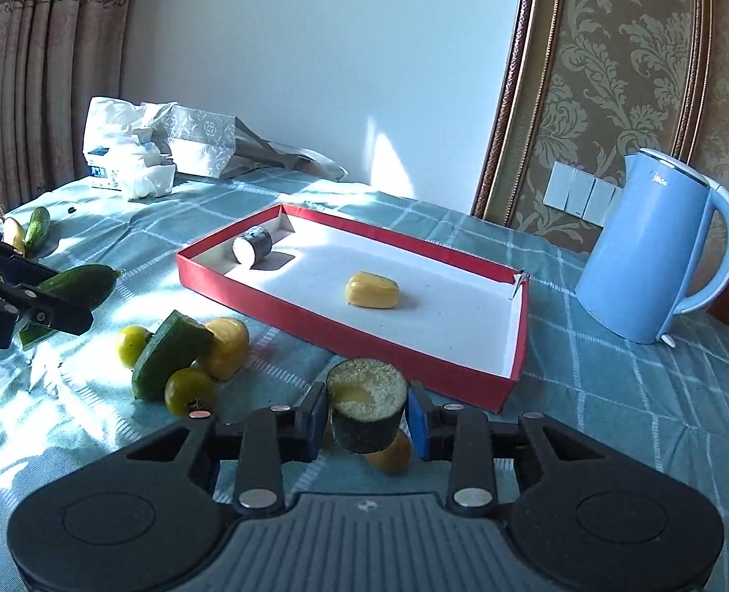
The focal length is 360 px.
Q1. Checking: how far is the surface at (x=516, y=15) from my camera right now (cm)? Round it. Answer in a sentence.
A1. From where the picture was taken, the surface at (x=516, y=15) is about 48 cm away.

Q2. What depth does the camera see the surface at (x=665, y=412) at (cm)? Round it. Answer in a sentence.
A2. The surface at (x=665, y=412) has a depth from the camera of 27 cm.

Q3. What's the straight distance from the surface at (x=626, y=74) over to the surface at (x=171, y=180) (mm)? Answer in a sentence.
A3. As the crow flies, the surface at (x=626, y=74) to the surface at (x=171, y=180) is 835 mm.

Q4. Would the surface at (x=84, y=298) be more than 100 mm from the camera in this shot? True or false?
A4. true

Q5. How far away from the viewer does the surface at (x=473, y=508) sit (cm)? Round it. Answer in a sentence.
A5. In this image, the depth of the surface at (x=473, y=508) is roughly 5 cm.

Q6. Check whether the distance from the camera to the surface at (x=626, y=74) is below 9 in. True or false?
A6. false

